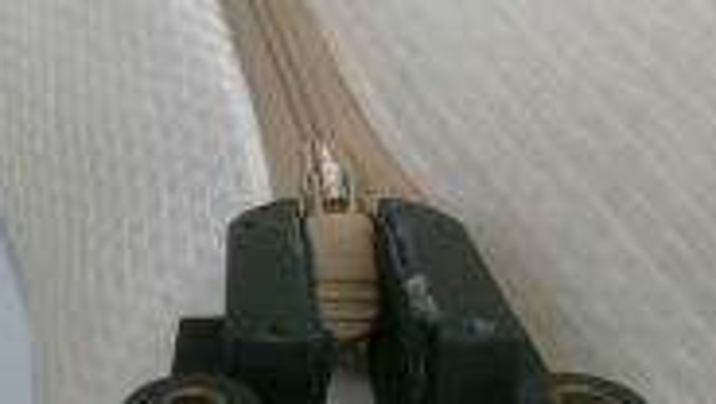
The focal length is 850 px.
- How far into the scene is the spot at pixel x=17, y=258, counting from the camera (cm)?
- The spot at pixel x=17, y=258 is at a depth of 20 centimetres.
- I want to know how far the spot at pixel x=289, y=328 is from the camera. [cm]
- From where the picture was taken, the spot at pixel x=289, y=328 is about 8 centimetres away.
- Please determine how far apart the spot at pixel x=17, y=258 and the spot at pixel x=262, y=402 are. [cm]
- The vector from the spot at pixel x=17, y=258 to the spot at pixel x=262, y=402 has a length of 15 centimetres.
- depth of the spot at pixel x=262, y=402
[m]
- The distance between the lens and the spot at pixel x=262, y=402 is 0.07 metres.
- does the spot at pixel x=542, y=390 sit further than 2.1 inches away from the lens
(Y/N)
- Y
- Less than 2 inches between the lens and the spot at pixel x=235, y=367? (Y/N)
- N
